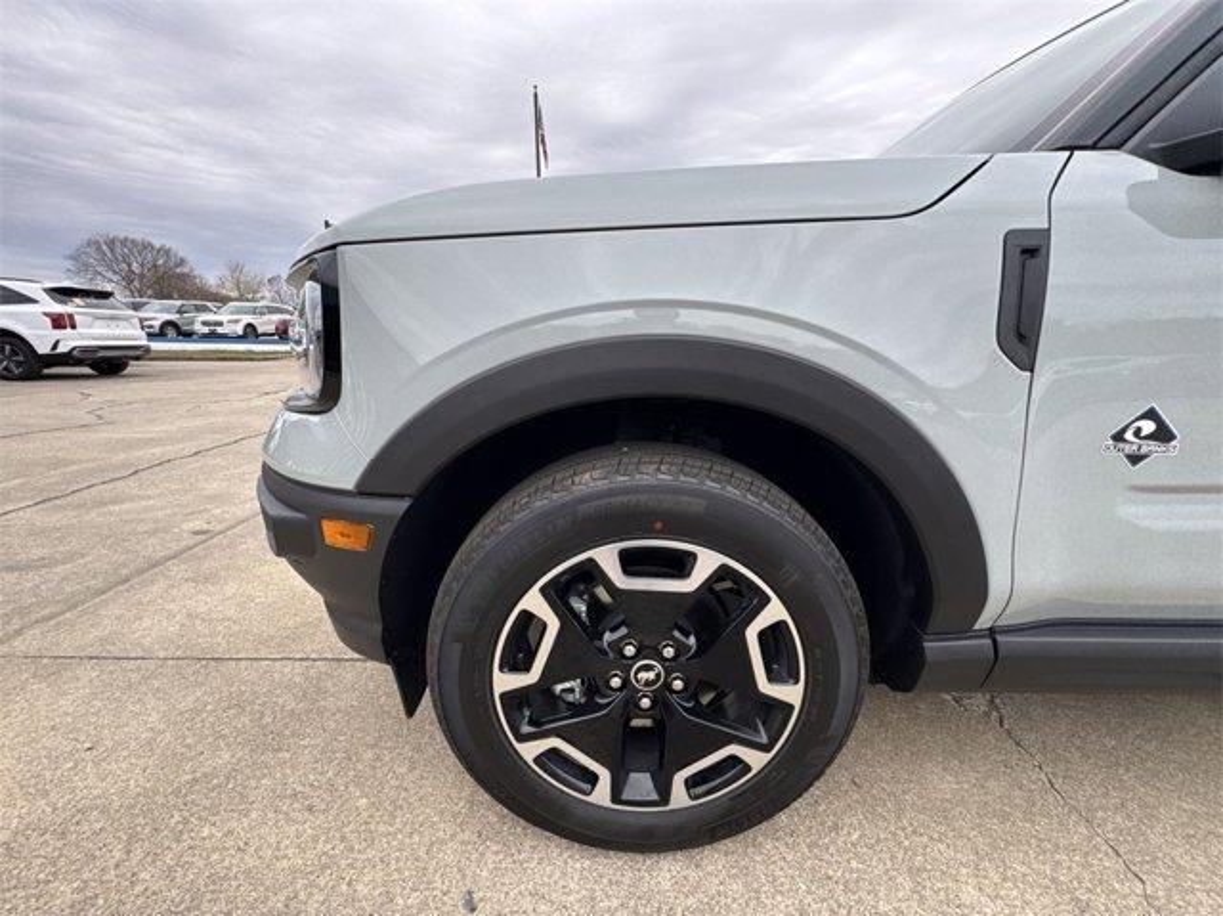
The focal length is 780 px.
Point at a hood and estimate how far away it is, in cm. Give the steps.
Position in the image: (665, 201)
Opposite edges: (299, 253), (981, 161)
Size in the image = √((981 - 299)² + (253 - 161)²) = 688 px
Real size ≈ 102.6 cm
Distance from the camera = focal length · real size / size in the image = 780 · 102.6 / 688 = 116.3 cm
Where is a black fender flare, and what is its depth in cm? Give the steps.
Position in the image: (713, 383)
Opposite edges: (427, 406), (960, 486)
Size in the image = √((960 - 427)² + (486 - 406)²) = 539 px
Real size ≈ 79.8 cm
Distance from the camera = focal length · real size / size in the image = 780 · 79.8 / 539 = 115.5 cm
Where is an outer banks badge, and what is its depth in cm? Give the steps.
Position in the image: (1143, 438)
Opposite edges: (1101, 450), (1176, 431)
Size in the image = √((1176 - 1101)² + (450 - 431)²) = 77 px
Real size ≈ 10.8 cm
Distance from the camera = focal length · real size / size in the image = 780 · 10.8 / 77 = 109.4 cm
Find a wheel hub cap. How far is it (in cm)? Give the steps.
Position in the image: (667, 685)
Opposite edges: (492, 681), (801, 666)
Size in the image = √((801 - 492)² + (681 - 666)²) = 309 px
Real size ≈ 49.0 cm
Distance from the camera = focal length · real size / size in the image = 780 · 49.0 / 309 = 123.7 cm
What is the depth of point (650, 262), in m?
1.14
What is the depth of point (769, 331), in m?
1.13
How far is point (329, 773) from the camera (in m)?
1.45
